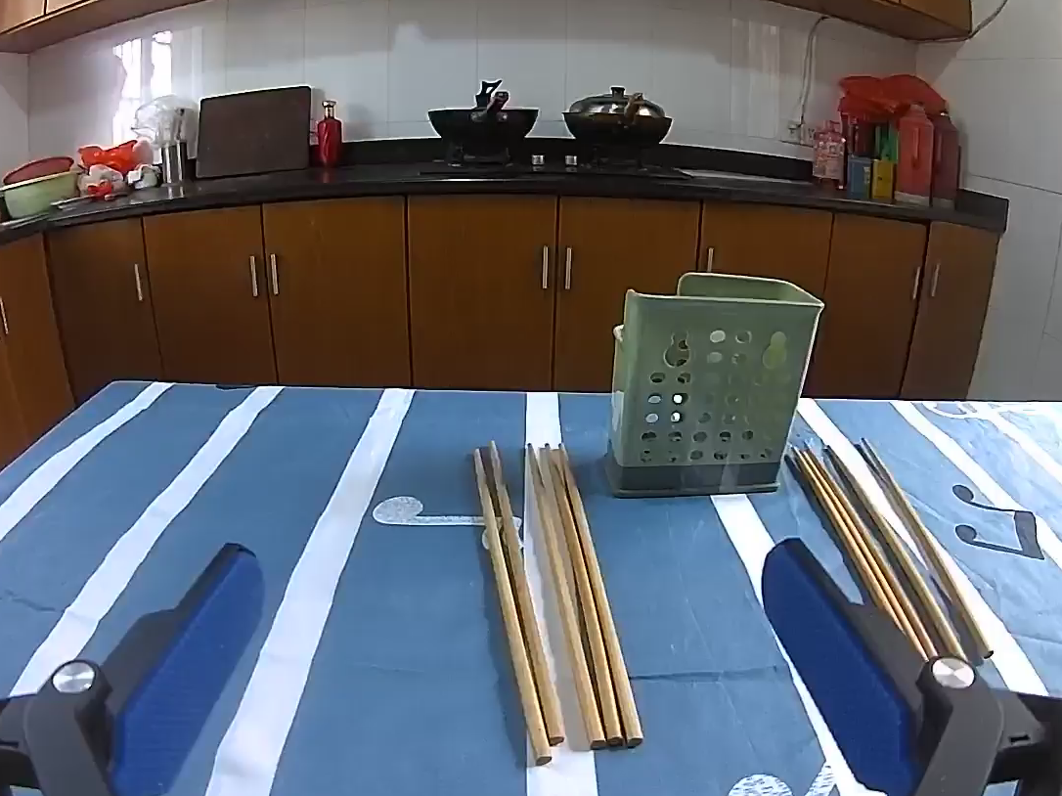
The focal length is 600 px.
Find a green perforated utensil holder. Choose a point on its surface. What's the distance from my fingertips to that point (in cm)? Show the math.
Where the fingertips would meet: pixel (515, 540), depth: about 13.1 cm
Green perforated utensil holder: pixel (705, 401), depth: about 38.5 cm
Forward = object depth - fingertip depth = 38.5 - 13.1 = 25.4 cm
Right of the fingertips: about 12.5 cm
Down from the fingertips: about -2.3 cm
Distance = sqrt(forward^2 + right^2 + down^2) = sqrt(25.4^2 + 12.5^2 + (-2.3)^2) = 28.4 cm
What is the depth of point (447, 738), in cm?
22.6
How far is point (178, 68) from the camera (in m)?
1.729
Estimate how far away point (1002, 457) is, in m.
0.448
